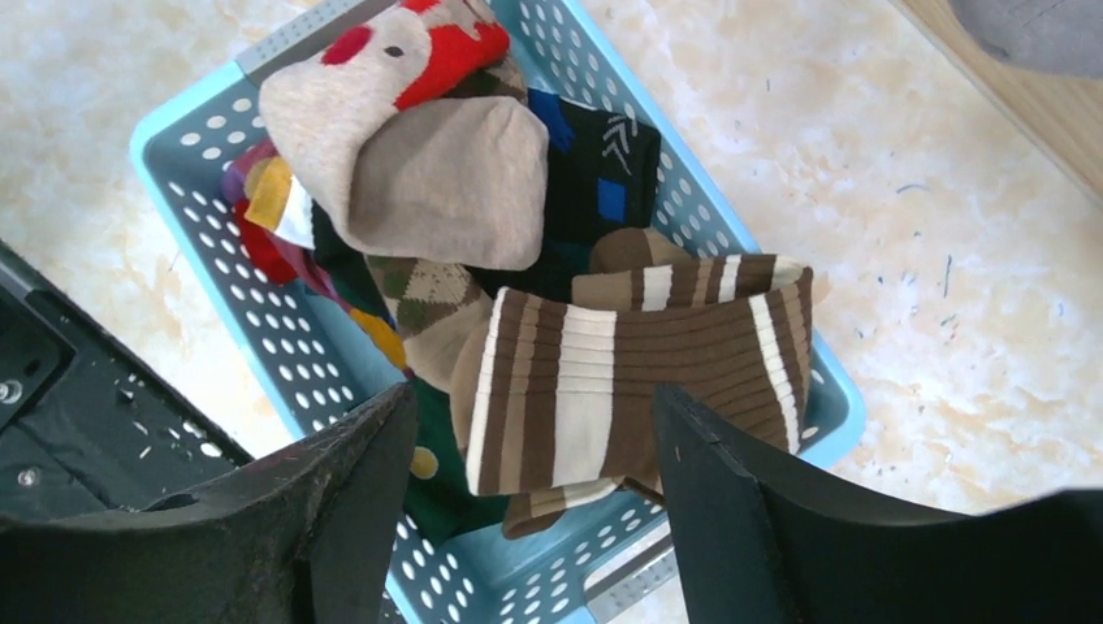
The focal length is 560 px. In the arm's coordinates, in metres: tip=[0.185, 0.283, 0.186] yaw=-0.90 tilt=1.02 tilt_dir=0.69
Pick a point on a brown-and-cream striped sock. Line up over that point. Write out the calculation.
Brown-and-cream striped sock: pixel (624, 377)
Where the gripper would land: (544, 395)
Gap right in the image: about 0.033 m
Gap up in the image: about 0.008 m
Image right, in the arm's axes = (cos(yaw), sin(yaw)) = (cos(-0.90), sin(-0.90)) = (0.622, -0.783)
Image up, in the arm's axes = (-sin(yaw), cos(yaw)) = (0.783, 0.622)
Move = gap right * image right + gap up * image up = 0.033 * (0.622, -0.783) + 0.008 * (0.783, 0.622) = (0.027, -0.021) m
New position = tip + move = (0.185, 0.283) + (0.027, -0.021) = (0.212, 0.262) m
Distance to move = sqrt(0.027^2 + (-0.021)^2) = 0.034 m
Already lined up (within 0.02 m)? 0.034 >= 0.02, so no
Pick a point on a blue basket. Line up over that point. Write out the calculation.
Blue basket: pixel (195, 143)
Where the gripper would land: (544, 395)
Gap right in the image: about -0.170 m
Gap up in the image: about 0.119 m
Image right, in the arm's axes = (cos(yaw), sin(yaw)) = (cos(-0.90), sin(-0.90)) = (0.622, -0.783)
Image up, in the arm's axes = (-sin(yaw), cos(yaw)) = (0.783, 0.622)
Move = gap right * image right + gap up * image up = -0.170 * (0.622, -0.783) + 0.119 * (0.783, 0.622) = (-0.013, 0.207) m
New position = tip + move = (0.185, 0.283) + (-0.013, 0.207) = (0.172, 0.490) m
Distance to move = sqrt((-0.013)^2 + 0.207^2) = 0.207 m
Already lined up (within 0.02 m)? 0.207 >= 0.02, so no
